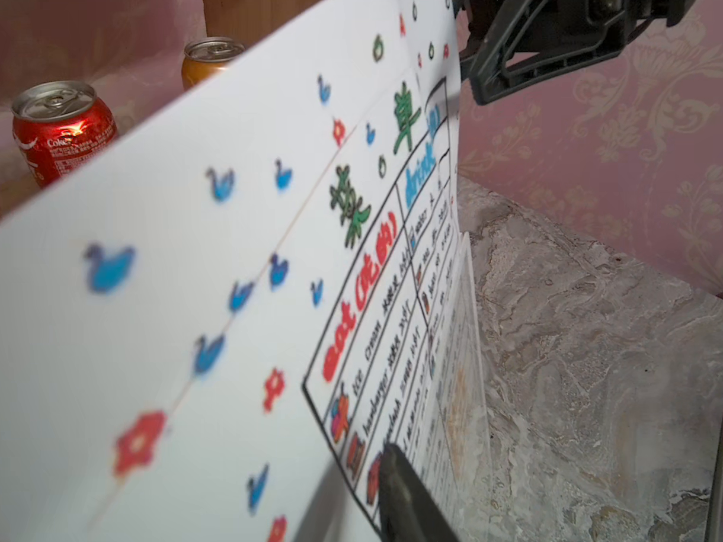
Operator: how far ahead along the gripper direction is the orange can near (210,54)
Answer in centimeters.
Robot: 30.7 cm
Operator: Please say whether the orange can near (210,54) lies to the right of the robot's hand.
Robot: no
